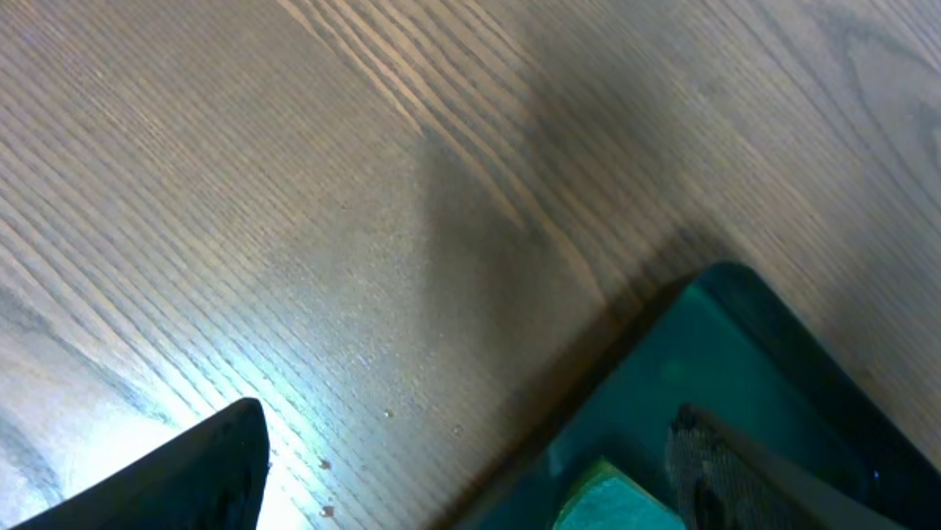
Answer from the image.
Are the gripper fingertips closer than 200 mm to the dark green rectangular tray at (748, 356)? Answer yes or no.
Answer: no
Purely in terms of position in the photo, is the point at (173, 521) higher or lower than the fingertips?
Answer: lower
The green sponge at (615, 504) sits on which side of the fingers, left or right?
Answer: right
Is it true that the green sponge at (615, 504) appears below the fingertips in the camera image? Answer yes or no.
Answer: yes
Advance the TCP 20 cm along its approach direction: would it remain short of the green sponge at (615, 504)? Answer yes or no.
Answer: no
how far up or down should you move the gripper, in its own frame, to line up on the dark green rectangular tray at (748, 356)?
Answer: down: 109 mm
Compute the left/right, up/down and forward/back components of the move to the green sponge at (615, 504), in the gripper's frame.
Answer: right: 69 mm, down: 138 mm, forward: 89 mm
